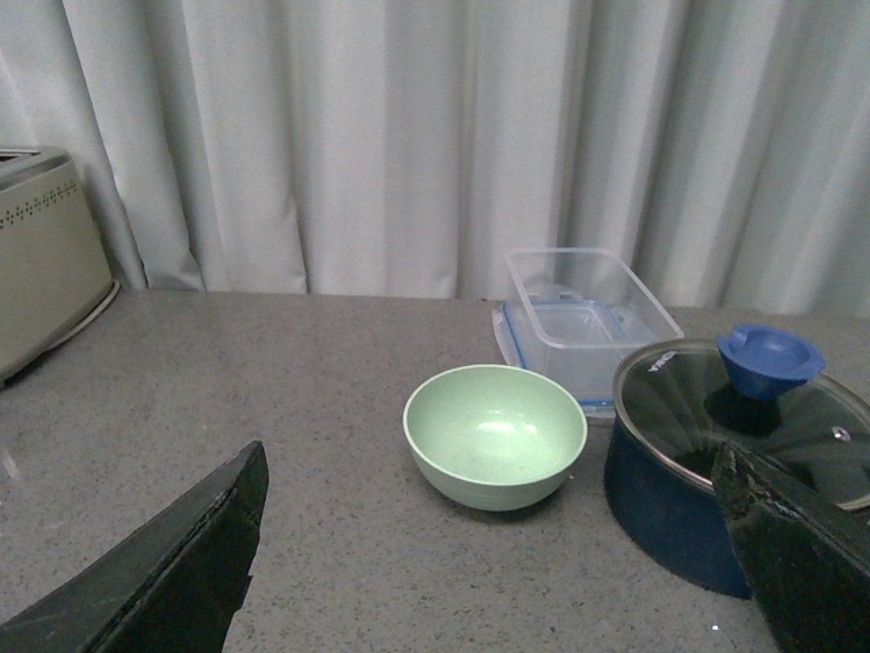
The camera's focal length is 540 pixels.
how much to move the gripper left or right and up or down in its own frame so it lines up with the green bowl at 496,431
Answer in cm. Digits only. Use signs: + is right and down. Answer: [4.2, 22.9]
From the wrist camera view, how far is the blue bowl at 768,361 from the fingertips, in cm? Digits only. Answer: 30.4
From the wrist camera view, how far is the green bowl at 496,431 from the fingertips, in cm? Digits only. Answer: 36.1
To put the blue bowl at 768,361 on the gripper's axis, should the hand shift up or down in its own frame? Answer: down
